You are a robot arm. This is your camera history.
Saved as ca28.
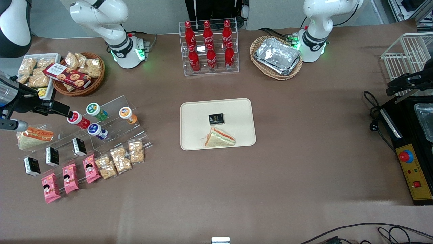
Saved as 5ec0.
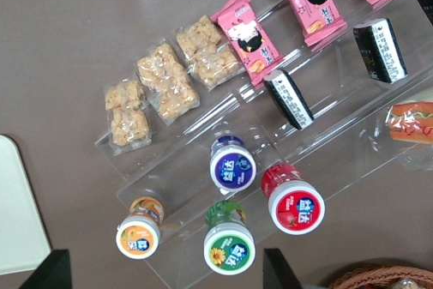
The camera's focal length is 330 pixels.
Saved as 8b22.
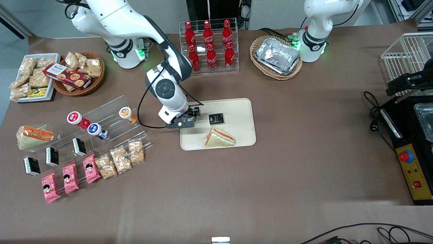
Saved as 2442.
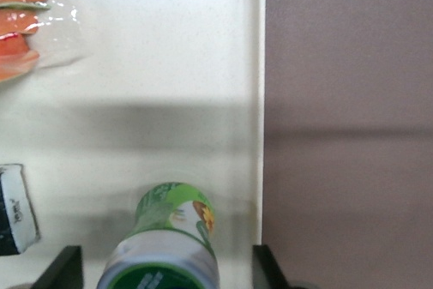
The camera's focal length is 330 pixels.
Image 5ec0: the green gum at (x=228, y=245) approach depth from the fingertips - 18 centimetres
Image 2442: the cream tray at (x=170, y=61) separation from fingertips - 11 centimetres
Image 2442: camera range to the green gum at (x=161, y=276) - 13 centimetres
